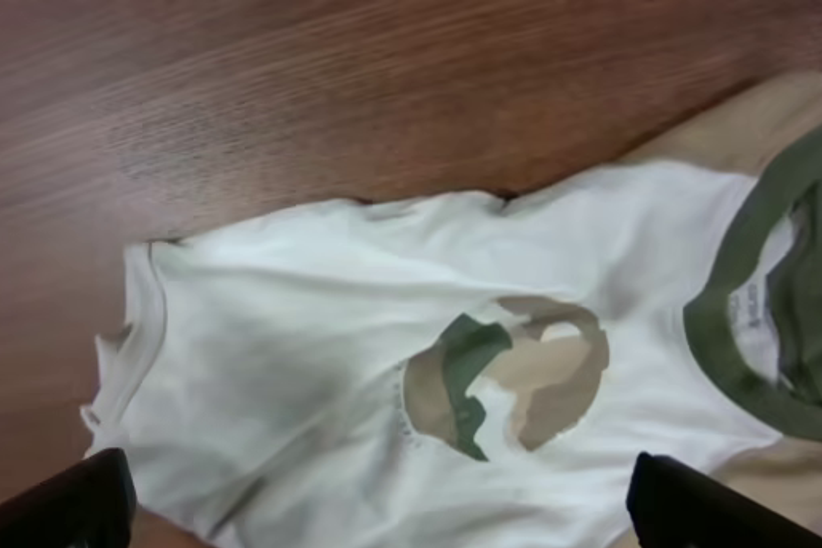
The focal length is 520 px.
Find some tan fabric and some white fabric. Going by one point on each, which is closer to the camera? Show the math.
Tan fabric: at (734, 136), depth: about 19.4 cm
White fabric: at (290, 304), depth: about 25.0 cm
Compare the depths: 19.4 < 25.0
Closer to the camera: tan fabric
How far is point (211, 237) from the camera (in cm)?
25.1
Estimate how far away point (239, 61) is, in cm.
23.0
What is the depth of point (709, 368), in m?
0.213
